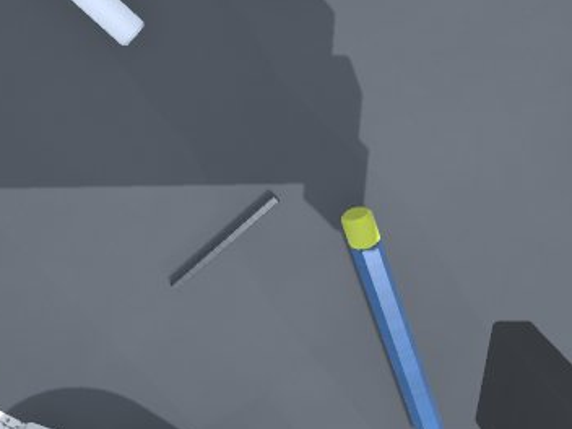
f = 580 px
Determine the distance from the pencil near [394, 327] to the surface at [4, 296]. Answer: About 12.1cm.
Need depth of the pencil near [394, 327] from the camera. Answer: About 19.0cm.
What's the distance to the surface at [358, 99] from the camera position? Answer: About 16.6cm.
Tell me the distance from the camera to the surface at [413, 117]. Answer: About 17.2cm.
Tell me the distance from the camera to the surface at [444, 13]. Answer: About 16.1cm.
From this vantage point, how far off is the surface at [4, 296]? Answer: About 17.1cm.
